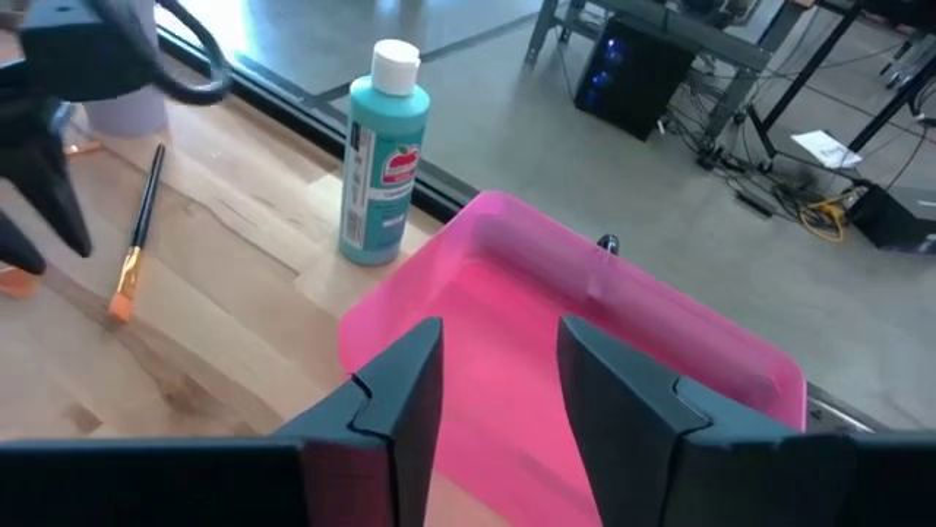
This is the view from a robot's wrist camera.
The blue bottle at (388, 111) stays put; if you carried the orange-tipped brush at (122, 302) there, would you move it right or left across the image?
right
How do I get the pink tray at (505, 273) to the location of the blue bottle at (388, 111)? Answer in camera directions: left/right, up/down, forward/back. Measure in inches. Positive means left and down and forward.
[3.1, -3.9, -4.6]
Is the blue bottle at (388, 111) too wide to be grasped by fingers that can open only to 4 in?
no
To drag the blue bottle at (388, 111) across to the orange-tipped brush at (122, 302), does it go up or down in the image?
down
